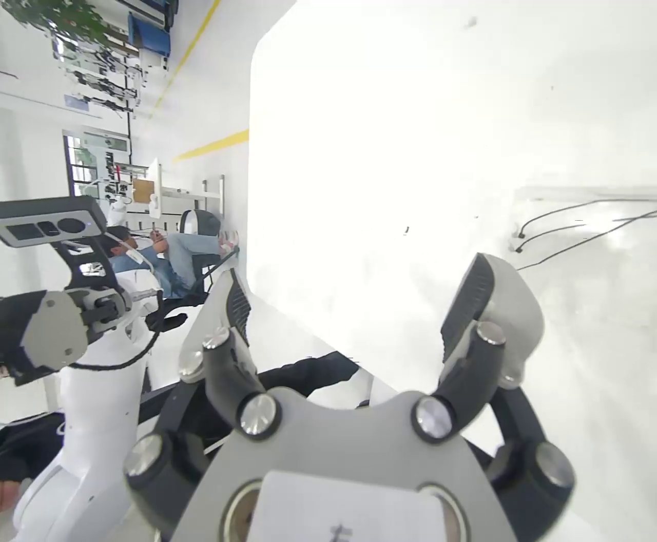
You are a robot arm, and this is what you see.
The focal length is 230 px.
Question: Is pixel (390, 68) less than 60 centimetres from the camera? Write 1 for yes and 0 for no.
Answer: 1

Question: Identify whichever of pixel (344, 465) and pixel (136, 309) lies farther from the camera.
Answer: pixel (136, 309)

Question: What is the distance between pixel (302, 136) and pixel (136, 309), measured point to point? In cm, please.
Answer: 36.2 centimetres

